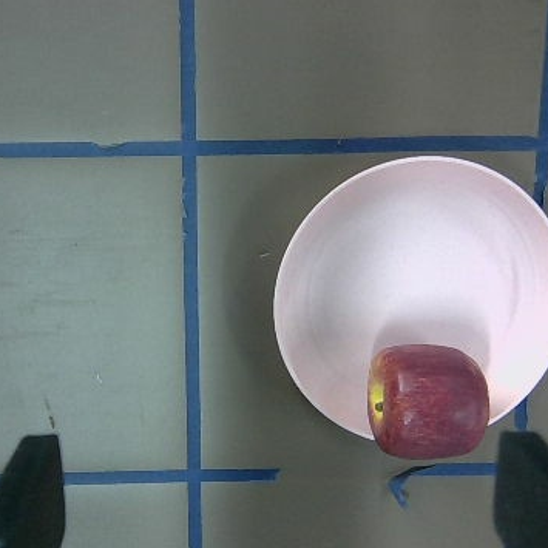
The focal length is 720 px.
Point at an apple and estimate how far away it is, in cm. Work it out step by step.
Position in the image: (426, 388)
Edges: (368, 401), (488, 401)
Size in pixels = 488 − 368 = 120 px
Physical size ≈ 7.4 cm
Depth = focal length × physical size ÷ size in pixels = 720 × 7.4 ÷ 120 = 44.4 cm
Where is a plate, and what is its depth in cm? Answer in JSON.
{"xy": [426, 249], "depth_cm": 48.7}
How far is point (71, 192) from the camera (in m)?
0.479
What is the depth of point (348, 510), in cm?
53.2
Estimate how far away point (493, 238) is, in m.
0.484
